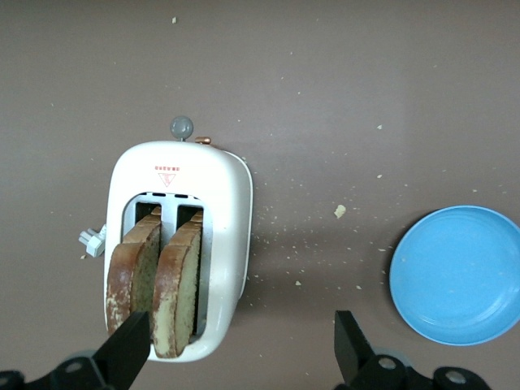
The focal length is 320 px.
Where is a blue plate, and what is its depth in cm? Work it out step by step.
Location: (456, 266)
Edge pixels: (455, 206), (455, 344)
Apparent span = 344 - 206 = 138 px
Actual span ≈ 19.7 cm
Distance from the camera = focal length × actual span / apparent span = 320 × 19.7 / 138 = 45.7 cm
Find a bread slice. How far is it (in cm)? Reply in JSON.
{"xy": [174, 305], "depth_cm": 23.9}
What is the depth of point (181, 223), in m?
0.317
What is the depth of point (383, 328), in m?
0.465
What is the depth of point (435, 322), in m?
0.453
